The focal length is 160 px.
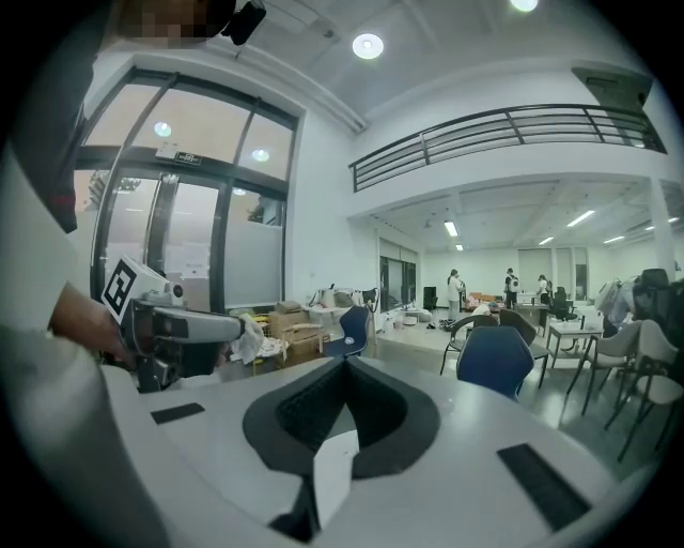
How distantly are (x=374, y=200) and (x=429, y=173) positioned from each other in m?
1.225

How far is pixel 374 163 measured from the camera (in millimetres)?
3479

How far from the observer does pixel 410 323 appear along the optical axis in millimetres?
5829

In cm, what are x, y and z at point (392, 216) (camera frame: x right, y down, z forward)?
(141.5, -162.1, 437.2)

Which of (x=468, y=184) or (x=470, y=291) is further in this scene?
(x=470, y=291)

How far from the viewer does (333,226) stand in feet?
11.602

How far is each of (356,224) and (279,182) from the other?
2.086 meters

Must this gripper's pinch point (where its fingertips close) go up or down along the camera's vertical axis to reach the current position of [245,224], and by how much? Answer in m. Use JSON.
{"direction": "up", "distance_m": 0.933}

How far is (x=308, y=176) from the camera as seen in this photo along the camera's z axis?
3.032 metres

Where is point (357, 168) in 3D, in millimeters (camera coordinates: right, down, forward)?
(374, -2754, 3802)

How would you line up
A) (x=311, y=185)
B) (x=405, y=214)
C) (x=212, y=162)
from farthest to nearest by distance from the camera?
(x=405, y=214) > (x=311, y=185) > (x=212, y=162)

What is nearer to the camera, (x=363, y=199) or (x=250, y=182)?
(x=250, y=182)

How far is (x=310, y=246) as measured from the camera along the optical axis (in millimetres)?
3133

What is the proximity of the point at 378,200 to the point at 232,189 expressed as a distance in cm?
284.7

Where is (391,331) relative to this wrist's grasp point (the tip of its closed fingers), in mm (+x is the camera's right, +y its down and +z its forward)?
(1406, 1618, 4312)

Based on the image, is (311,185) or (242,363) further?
(311,185)

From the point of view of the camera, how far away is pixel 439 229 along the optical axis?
5109mm

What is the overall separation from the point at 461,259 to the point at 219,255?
30.740 ft

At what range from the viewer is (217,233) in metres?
2.228

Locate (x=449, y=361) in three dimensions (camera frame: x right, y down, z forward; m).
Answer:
(1.879, 1.554, 2.354)

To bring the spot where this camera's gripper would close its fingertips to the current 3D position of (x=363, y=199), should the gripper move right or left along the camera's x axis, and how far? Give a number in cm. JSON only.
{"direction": "right", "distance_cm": 47.6}

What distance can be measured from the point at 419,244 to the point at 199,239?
8249 millimetres

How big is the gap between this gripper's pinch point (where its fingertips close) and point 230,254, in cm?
301.1

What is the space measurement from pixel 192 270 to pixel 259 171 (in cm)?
216.1

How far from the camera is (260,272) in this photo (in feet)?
9.141

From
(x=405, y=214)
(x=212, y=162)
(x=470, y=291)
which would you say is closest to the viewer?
(x=212, y=162)

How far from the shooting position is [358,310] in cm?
208.4
